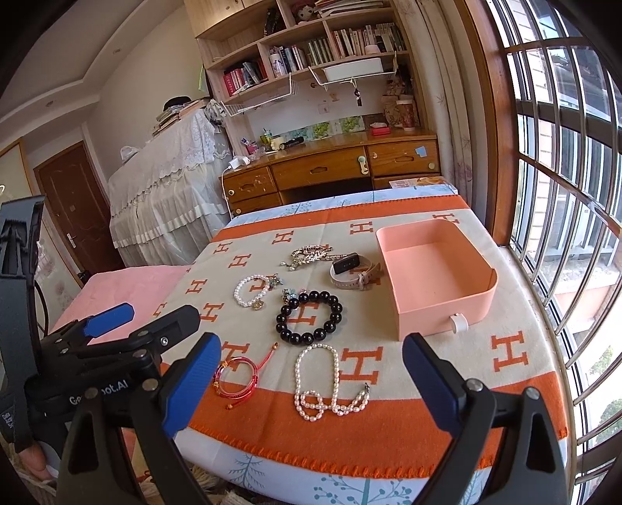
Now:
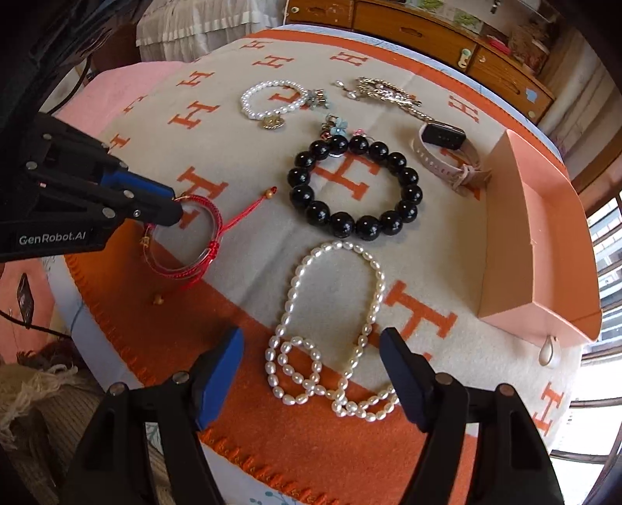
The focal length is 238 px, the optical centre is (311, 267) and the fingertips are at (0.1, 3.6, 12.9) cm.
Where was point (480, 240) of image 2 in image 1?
[385, 305]
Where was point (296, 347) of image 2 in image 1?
[307, 395]
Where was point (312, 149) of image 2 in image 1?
[282, 311]
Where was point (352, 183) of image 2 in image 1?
[307, 318]
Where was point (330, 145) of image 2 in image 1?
[290, 306]
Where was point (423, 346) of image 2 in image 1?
[370, 369]
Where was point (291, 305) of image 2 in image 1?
[298, 380]
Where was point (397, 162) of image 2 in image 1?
[325, 296]
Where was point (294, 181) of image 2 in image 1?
[279, 329]
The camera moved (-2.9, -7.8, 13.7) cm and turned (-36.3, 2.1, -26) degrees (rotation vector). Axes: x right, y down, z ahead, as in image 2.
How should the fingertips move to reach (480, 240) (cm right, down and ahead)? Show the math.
In image 1: (385, 305)
Lens distortion: too large to triangulate
Depth by eye ≈ 14.4 cm
Right of the camera ≈ 12.5 cm
Down from the camera ≈ -2.1 cm
Offset = (right, down, depth) − fingertips = (12.5, -2.1, 14.4) − (0.1, 3.6, 12.9) = (12.4, -5.7, 1.5) cm
Would closing now pinch that exact spot? no
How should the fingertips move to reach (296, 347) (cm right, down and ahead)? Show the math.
In image 1: (307, 395)
Lens distortion: too large to triangulate
Depth by eye ≈ 12.0 cm
Right of the camera ≈ -0.8 cm
Down from the camera ≈ 4.2 cm
Offset = (right, down, depth) − fingertips = (-0.8, 4.2, 12.0) − (0.1, 3.6, 12.9) = (-0.9, 0.6, -0.9) cm
Would closing now pinch that exact spot? yes
